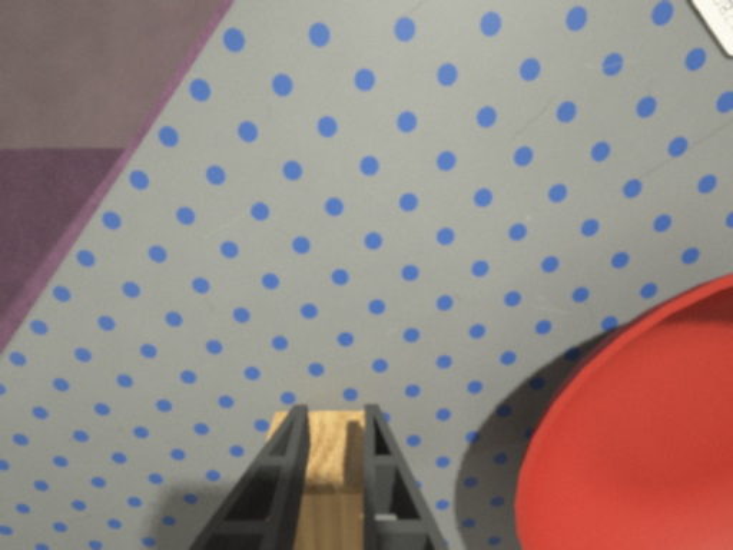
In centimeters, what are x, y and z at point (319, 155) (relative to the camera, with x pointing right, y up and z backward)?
(-1.4, 3.5, -10.9)

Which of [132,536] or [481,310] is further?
[132,536]

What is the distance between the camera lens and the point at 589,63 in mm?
102

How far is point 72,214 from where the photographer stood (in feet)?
2.64

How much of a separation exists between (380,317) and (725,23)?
0.409ft

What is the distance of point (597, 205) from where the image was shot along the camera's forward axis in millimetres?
115

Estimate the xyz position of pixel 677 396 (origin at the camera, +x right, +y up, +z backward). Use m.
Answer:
(0.112, -0.044, -0.134)

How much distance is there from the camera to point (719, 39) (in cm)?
10.0

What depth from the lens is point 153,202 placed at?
0.11 metres

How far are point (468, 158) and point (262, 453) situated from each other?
0.10m

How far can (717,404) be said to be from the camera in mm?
135

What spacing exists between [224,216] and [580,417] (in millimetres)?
142

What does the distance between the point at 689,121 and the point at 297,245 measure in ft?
0.40

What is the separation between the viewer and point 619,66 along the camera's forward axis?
102mm

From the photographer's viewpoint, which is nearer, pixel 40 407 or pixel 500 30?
pixel 500 30

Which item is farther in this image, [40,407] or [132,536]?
[132,536]

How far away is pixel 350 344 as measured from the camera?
0.424ft
